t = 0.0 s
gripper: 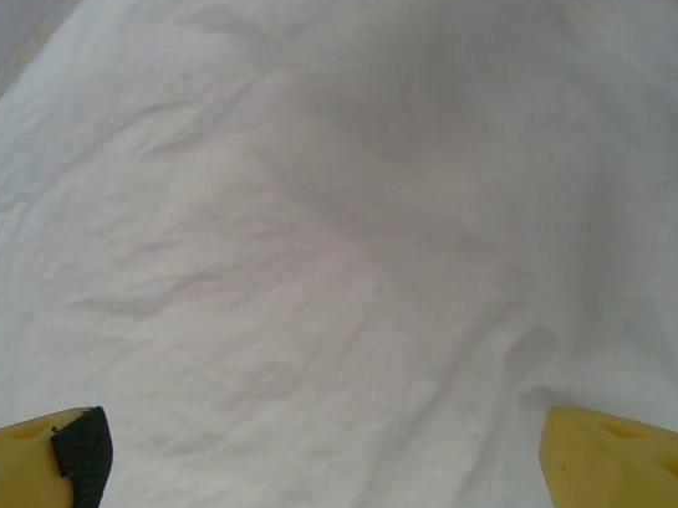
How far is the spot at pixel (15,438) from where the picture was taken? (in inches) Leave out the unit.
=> 3.0
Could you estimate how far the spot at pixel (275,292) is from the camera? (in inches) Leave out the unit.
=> 9.7
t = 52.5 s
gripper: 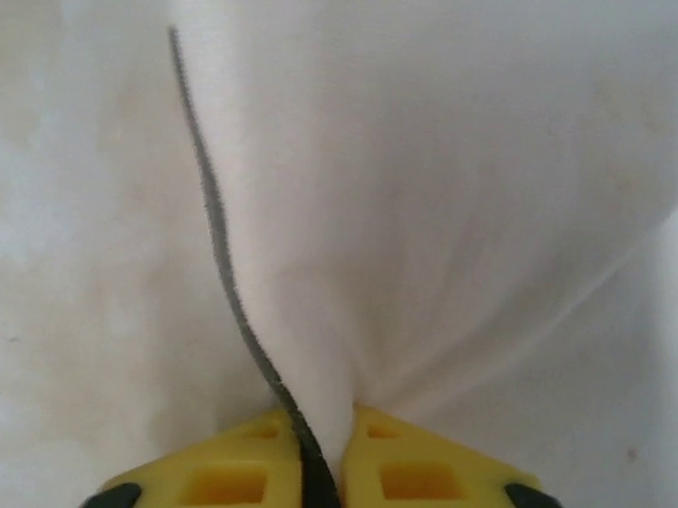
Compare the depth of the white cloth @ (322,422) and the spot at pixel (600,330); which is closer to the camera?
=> white cloth @ (322,422)
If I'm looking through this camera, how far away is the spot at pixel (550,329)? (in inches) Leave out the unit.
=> 4.5
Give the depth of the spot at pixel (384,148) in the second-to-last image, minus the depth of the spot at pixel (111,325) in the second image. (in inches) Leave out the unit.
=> 5.8
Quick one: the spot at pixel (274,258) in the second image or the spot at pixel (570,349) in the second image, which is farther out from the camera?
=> spot at pixel (570,349) in the second image
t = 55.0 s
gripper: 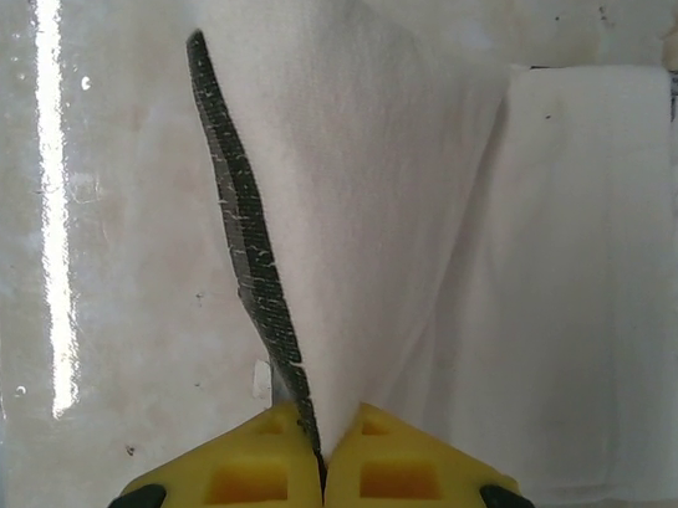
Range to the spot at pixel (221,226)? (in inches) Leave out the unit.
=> 7.2
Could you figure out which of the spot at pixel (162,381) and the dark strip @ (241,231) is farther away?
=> spot at pixel (162,381)
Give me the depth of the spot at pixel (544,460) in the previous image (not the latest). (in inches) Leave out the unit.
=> 4.6
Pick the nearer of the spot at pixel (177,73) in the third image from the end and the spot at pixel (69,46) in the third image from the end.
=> spot at pixel (177,73) in the third image from the end
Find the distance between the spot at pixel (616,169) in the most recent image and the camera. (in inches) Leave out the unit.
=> 7.3
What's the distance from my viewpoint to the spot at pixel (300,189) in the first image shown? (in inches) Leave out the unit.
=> 9.9
